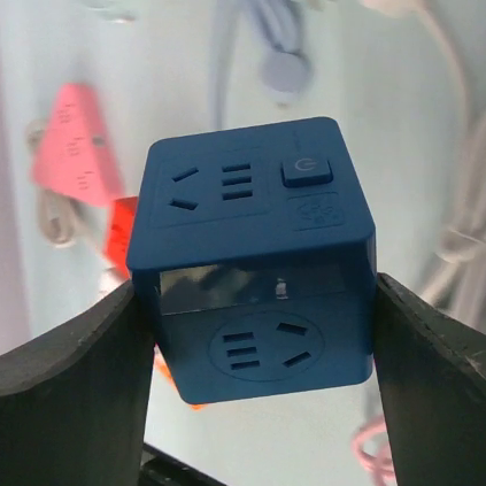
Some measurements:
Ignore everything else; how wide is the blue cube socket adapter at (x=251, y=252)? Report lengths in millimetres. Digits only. 56
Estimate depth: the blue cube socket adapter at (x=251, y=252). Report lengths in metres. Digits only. 0.110
